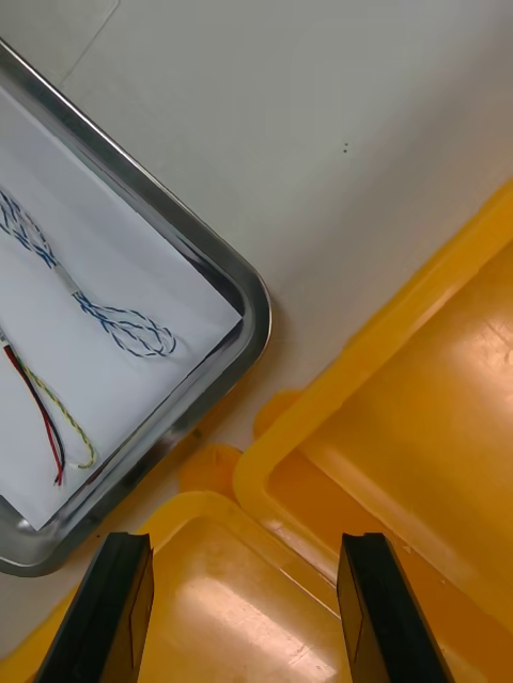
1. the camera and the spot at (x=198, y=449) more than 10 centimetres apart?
yes
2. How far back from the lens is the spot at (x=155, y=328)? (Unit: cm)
Somewhere near 25.7 centimetres.
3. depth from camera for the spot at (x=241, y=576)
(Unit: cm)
The spot at (x=241, y=576) sits about 29.3 centimetres away.
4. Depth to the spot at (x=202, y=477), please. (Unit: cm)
Maybe 26.2 centimetres.
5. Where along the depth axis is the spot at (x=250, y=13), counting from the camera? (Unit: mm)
I'd say 219 millimetres.
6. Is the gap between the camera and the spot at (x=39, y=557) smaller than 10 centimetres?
no
